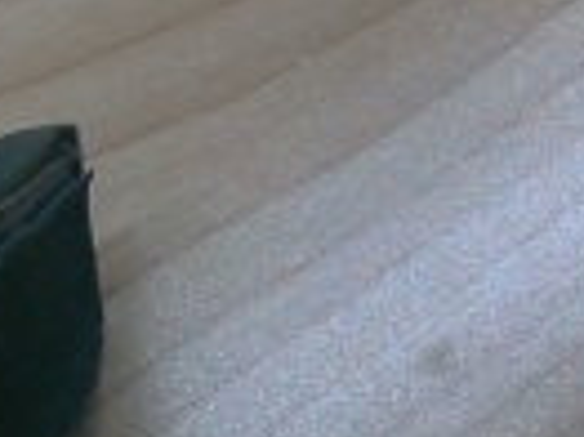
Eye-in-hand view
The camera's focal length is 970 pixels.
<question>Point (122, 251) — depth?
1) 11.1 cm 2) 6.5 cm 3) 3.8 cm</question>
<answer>1</answer>
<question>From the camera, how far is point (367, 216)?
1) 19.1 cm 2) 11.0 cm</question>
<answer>2</answer>
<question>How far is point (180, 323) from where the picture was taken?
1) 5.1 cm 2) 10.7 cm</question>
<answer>2</answer>
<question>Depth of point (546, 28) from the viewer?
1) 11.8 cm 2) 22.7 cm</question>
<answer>1</answer>
